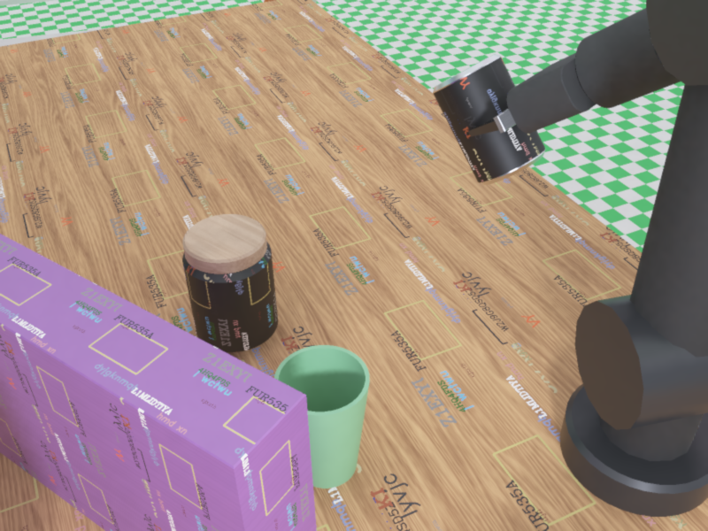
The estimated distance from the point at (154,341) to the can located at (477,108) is 0.42 meters.
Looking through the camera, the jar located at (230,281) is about 0.61 meters away.
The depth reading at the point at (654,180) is 2.16 meters.
